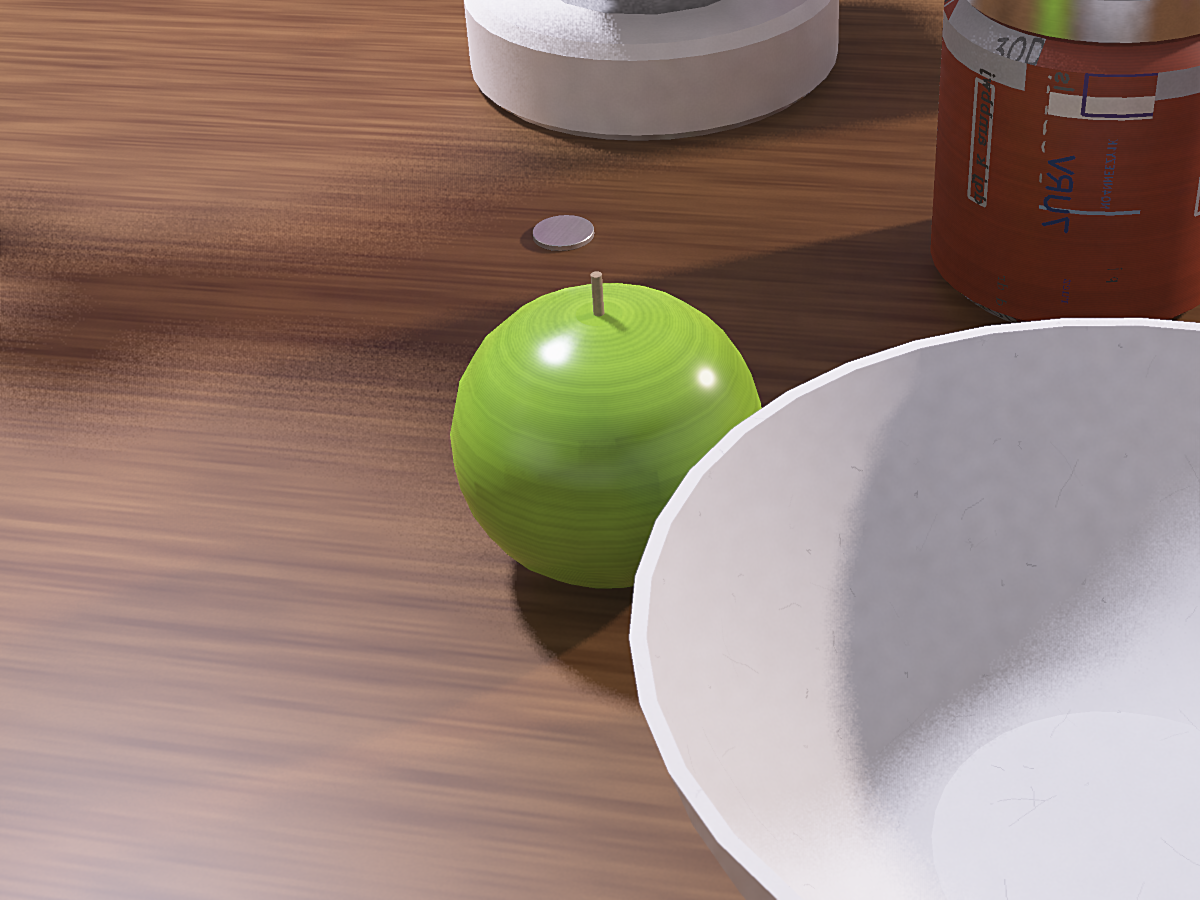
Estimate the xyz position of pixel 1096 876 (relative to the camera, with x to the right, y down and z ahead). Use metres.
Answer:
(0.096, 0.083, 0.360)

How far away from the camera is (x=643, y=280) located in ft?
1.823

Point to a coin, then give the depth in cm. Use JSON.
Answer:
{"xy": [563, 233], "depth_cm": 57.7}

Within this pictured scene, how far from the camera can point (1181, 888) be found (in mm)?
356

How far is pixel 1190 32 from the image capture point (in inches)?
18.28

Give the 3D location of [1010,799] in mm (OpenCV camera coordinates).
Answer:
(83, 71, 377)

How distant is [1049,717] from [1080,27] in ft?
0.586

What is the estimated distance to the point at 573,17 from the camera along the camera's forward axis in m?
0.629

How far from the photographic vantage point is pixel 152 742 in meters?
0.410

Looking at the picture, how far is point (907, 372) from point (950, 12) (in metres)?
0.145

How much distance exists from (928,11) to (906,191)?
5.56 inches

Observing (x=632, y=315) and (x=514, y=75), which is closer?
(x=632, y=315)

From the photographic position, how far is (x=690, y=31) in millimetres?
614

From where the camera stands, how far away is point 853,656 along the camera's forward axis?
39.2 cm

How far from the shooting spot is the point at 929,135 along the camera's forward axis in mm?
620

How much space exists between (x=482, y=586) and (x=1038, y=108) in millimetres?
189

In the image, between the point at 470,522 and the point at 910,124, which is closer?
the point at 470,522

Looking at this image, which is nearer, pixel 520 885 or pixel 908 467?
pixel 520 885
